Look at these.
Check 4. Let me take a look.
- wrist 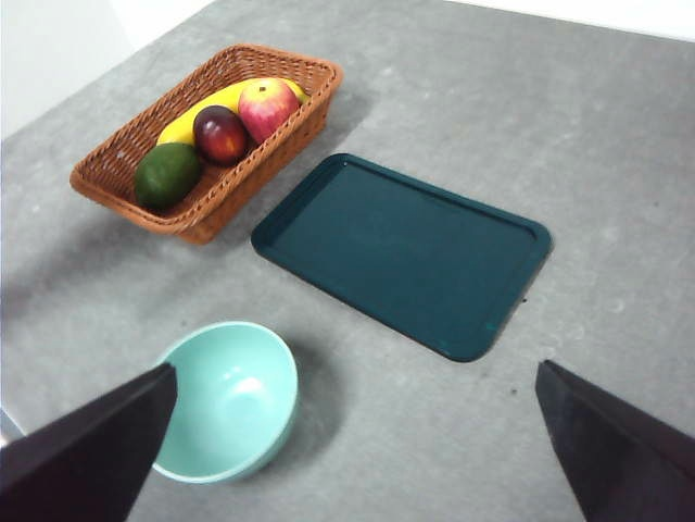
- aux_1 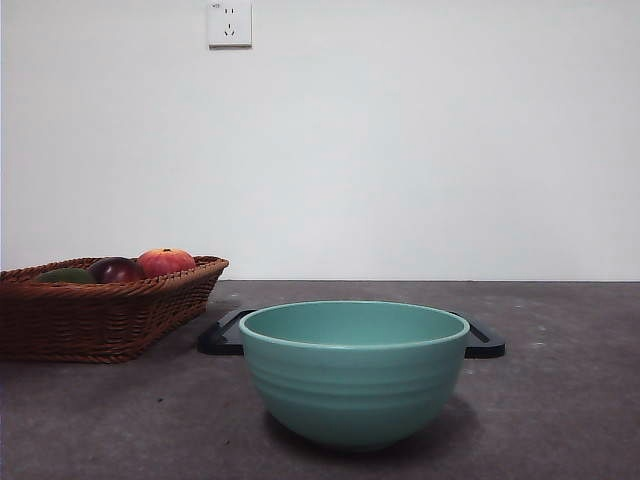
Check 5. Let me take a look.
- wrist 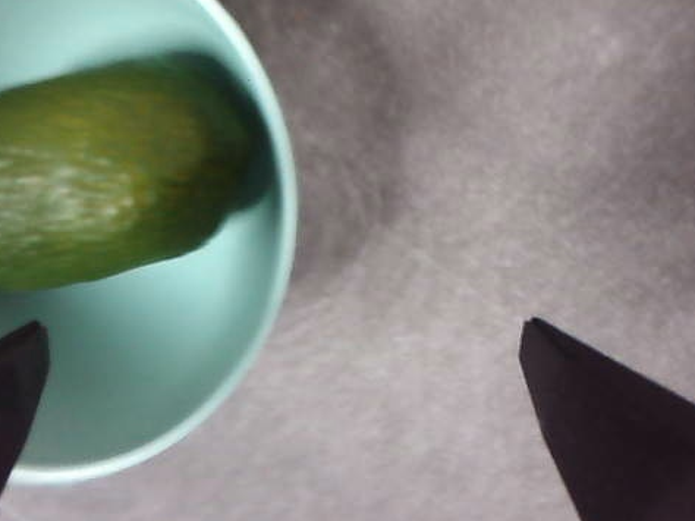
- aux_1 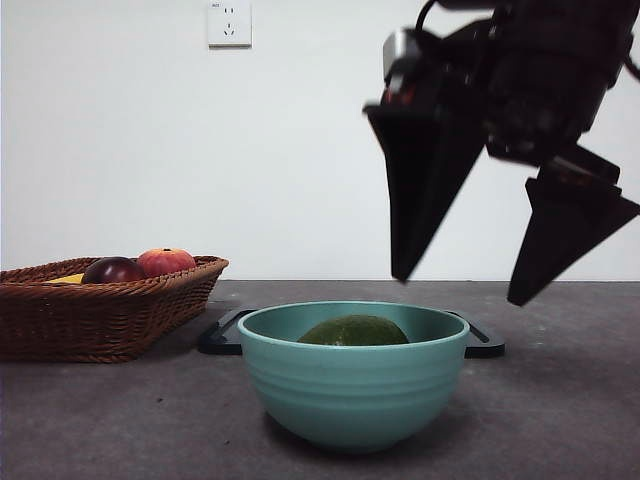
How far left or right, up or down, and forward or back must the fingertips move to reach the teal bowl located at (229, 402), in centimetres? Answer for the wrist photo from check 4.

left: 10 / down: 18 / forward: 23

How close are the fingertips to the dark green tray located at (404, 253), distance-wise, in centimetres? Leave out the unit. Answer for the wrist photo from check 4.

35

